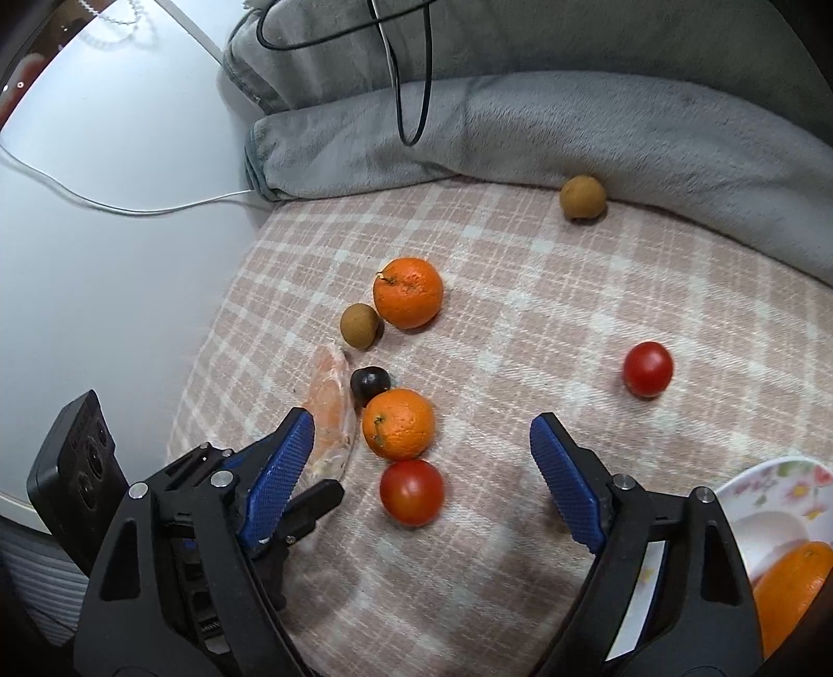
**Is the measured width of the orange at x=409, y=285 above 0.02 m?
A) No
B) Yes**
B

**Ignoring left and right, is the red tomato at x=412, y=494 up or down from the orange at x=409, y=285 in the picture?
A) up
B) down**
B

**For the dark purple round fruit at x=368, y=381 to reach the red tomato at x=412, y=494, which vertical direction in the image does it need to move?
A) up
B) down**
B

